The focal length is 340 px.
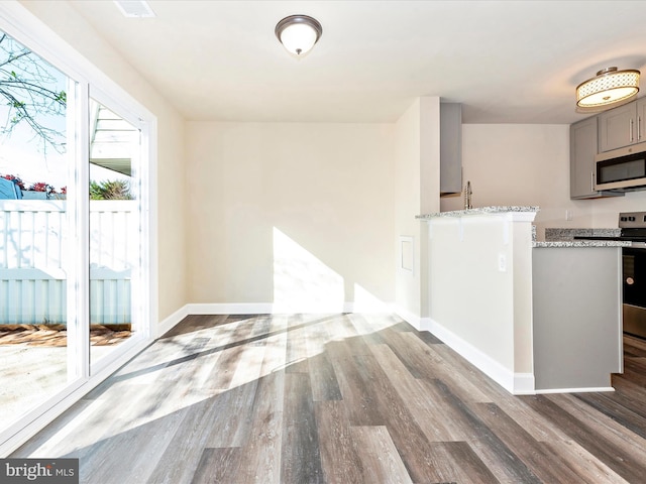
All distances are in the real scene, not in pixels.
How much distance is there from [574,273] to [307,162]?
317cm

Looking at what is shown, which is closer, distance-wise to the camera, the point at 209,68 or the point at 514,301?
the point at 514,301

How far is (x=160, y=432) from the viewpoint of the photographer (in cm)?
182

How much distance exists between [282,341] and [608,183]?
414 centimetres

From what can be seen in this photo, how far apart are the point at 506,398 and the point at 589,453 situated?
0.56 metres

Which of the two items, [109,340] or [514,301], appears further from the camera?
[109,340]

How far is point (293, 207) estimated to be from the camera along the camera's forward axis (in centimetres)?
451

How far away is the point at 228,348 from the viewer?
3146mm

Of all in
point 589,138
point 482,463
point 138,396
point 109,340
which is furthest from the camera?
point 589,138

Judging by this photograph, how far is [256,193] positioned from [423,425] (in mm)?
3387

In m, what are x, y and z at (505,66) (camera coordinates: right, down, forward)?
(1.60, -1.54, 3.01)

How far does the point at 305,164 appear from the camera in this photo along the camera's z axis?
450cm

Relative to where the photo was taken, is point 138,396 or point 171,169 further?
point 171,169

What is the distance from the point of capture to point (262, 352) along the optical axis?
120 inches

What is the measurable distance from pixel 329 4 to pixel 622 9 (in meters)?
1.91

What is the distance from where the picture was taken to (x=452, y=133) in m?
3.90

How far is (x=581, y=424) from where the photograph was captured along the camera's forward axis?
1879mm

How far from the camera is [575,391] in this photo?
89.0 inches

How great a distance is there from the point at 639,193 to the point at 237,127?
497 cm

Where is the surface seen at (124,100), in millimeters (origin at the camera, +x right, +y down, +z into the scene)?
(-1663, -1189, 2887)

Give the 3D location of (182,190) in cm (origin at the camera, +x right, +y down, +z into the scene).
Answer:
(-175, -65, 428)

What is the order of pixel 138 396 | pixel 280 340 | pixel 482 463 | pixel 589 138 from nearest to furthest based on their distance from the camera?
pixel 482 463
pixel 138 396
pixel 280 340
pixel 589 138

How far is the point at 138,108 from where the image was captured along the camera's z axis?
3.11 m
